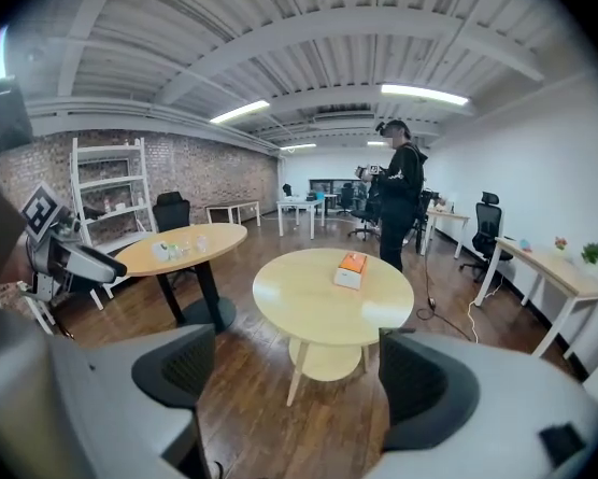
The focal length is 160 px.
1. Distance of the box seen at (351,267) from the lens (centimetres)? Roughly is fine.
51 cm
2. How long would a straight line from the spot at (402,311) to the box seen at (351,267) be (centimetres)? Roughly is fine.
21 cm
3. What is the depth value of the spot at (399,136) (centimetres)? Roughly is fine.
100 cm
